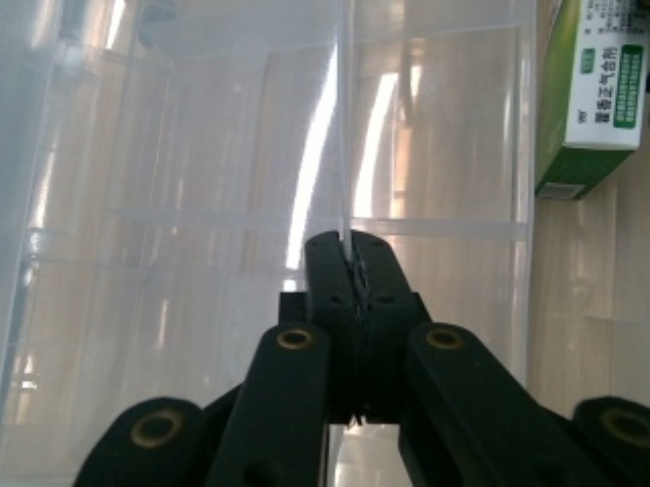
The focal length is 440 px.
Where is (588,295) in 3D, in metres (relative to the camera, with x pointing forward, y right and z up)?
(0.268, 0.154, -0.031)

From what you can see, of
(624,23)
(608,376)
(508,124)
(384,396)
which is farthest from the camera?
(508,124)

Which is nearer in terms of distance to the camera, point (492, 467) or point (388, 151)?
point (492, 467)

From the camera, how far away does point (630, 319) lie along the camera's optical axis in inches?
10.26

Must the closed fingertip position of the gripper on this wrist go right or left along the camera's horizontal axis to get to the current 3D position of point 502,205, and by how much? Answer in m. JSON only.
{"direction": "right", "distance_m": 0.109}

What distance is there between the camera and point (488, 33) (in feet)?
0.99

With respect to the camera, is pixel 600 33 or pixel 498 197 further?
pixel 498 197

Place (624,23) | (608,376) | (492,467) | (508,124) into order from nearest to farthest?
(492,467)
(624,23)
(608,376)
(508,124)

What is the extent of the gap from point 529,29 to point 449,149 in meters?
0.09

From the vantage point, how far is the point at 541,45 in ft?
0.96

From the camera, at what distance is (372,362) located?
0.266 ft

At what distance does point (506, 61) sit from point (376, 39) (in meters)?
0.09

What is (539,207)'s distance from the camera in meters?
0.28

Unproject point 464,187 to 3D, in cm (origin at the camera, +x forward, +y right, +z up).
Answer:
(29.4, 9.1, 3.7)

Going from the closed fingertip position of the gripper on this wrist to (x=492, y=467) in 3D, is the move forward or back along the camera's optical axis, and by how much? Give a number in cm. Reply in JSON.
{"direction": "back", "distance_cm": 6.4}

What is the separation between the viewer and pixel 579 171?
0.22m

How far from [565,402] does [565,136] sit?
160 mm

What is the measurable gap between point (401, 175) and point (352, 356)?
23.9 cm

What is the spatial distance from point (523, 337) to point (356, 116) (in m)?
0.18

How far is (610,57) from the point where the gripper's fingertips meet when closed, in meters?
0.16

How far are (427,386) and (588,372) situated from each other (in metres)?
0.24

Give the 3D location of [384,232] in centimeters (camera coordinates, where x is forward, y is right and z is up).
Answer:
(30.4, 4.0, 0.8)

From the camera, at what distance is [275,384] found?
64 millimetres

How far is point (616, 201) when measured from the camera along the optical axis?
0.27 m

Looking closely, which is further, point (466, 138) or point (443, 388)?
point (466, 138)

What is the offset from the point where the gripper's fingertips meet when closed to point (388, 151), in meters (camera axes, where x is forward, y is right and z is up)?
(0.198, 0.041, 0.071)

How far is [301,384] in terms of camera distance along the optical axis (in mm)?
64
